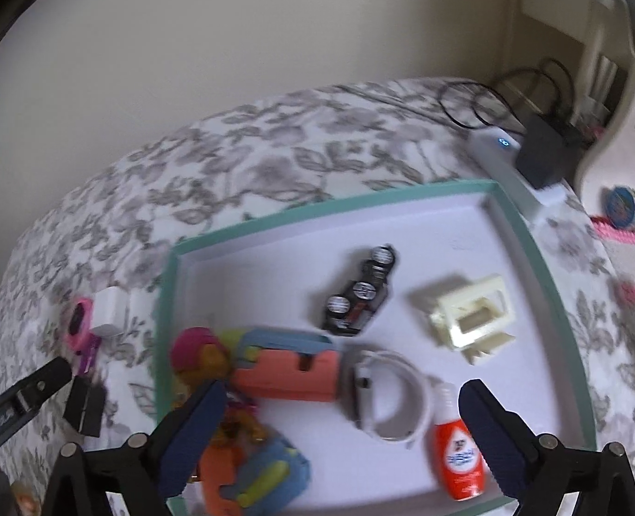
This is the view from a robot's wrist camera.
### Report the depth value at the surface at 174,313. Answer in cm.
around 21.4cm

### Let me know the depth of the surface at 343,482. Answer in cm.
around 13.7cm

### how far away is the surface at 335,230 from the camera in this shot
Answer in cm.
around 23.8cm

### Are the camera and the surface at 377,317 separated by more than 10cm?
yes

